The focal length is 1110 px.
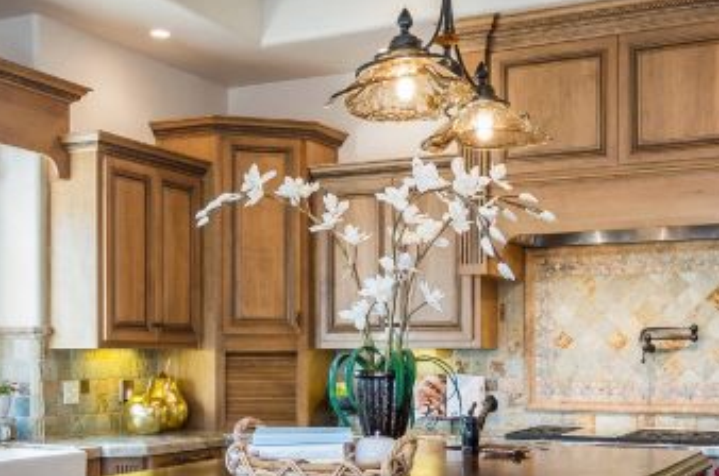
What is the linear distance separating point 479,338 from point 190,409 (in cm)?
157

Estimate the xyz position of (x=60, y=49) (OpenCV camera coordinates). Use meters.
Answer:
(-1.45, -0.90, 5.38)

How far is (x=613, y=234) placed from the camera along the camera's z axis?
213 inches

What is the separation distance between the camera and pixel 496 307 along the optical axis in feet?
19.2

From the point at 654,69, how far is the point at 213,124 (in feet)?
7.25

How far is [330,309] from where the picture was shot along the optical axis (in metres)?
5.96

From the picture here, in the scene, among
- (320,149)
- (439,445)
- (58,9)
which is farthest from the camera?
(320,149)

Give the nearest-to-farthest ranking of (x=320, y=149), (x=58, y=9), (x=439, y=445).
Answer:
(x=439, y=445)
(x=58, y=9)
(x=320, y=149)

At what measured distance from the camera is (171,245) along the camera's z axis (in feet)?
18.6

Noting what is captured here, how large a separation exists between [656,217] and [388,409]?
2578mm

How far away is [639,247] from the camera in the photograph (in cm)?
558

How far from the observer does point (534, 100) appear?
5365mm

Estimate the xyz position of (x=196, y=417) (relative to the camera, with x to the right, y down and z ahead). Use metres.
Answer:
(-0.87, 0.96, 5.81)

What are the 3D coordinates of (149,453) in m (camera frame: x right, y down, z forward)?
(-0.94, 0.97, 4.88)

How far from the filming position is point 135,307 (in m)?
5.33

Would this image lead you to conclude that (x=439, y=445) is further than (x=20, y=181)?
No

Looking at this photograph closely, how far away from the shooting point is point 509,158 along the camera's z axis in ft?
17.6

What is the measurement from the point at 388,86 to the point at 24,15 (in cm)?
282

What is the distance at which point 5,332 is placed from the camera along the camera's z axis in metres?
5.15

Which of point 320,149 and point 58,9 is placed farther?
point 320,149

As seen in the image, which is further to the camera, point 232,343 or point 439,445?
point 232,343

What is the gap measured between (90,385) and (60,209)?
0.89 metres

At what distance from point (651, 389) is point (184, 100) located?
299 centimetres
